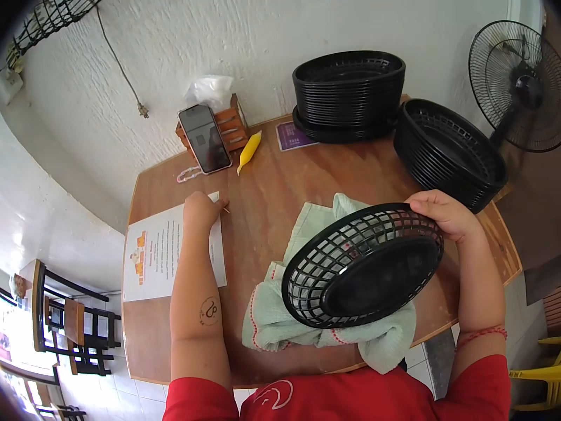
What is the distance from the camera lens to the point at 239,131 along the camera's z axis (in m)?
0.470

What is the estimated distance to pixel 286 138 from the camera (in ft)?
1.622

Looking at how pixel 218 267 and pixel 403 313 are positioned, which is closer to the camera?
pixel 403 313

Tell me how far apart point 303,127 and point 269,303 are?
374 mm

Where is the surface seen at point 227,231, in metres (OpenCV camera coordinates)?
(-0.103, 0.040, 0.409)

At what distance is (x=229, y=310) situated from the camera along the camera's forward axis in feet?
1.080

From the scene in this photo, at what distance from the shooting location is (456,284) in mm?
261

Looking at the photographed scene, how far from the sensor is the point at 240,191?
0.449 m

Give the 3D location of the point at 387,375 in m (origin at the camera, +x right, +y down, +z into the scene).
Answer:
(0.137, 0.217, 0.193)

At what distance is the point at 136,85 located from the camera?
1.168 ft

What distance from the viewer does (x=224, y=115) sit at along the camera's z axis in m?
0.430

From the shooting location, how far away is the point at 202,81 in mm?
369

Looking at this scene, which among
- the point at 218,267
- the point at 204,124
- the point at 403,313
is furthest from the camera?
the point at 204,124

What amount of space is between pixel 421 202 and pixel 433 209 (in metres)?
0.019

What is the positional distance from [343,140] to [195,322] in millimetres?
455

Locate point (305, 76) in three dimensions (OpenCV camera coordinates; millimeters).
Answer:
(49, -285, 390)

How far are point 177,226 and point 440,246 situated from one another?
0.489 meters

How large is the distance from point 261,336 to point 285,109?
20.79 inches

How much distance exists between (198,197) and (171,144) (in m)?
0.294

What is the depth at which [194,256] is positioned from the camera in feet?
1.016

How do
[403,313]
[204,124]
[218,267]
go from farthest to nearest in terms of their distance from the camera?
[204,124] > [218,267] > [403,313]

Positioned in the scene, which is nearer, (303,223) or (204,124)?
(303,223)
